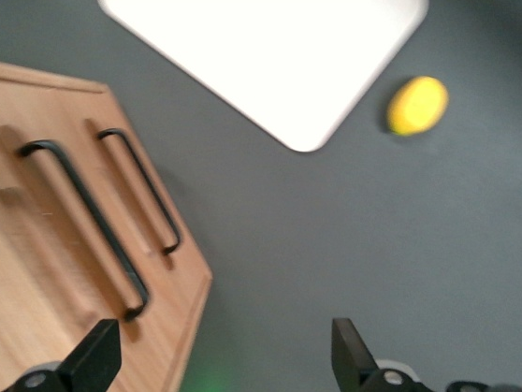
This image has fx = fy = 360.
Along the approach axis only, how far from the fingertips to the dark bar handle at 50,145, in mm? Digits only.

133

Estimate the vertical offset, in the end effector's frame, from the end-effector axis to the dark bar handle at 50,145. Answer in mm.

80 up

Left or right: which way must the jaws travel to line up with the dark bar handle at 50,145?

left

